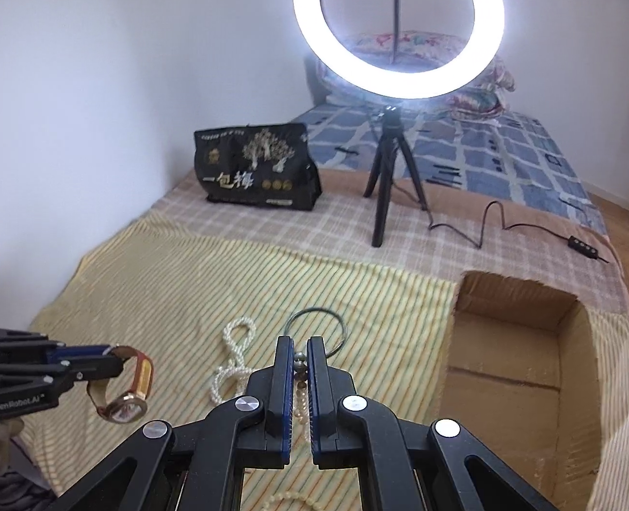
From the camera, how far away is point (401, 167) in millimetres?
651

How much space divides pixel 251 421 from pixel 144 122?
655mm

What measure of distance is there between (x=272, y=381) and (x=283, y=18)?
1132 millimetres

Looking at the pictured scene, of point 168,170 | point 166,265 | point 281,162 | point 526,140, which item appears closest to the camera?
point 166,265

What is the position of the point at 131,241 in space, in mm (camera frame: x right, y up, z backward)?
(-350, 30, -495)

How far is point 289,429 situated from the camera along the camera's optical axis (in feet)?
0.236

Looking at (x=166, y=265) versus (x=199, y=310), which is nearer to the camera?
(x=199, y=310)

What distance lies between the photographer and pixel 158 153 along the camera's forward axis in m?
0.579

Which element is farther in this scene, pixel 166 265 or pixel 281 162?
pixel 281 162

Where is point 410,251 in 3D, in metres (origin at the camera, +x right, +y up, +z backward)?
(0.138, 0.007, -0.415)

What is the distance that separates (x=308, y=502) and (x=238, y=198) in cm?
49.4

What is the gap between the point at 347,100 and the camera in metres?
1.061

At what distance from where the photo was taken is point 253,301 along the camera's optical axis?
1.220ft

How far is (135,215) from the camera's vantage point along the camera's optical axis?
0.564 m

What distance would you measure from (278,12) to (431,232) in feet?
3.005

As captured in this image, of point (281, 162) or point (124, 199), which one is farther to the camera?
point (124, 199)

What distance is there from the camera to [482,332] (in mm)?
293

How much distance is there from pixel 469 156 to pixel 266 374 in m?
0.797

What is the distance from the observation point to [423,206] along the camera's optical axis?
48.6 cm

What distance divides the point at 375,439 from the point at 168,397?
11.78 inches

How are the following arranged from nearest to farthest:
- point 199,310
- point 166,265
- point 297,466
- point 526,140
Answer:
point 297,466
point 199,310
point 166,265
point 526,140

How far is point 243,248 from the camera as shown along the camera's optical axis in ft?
1.479

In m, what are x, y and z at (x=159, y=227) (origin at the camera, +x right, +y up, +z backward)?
(-0.295, 0.057, -0.516)
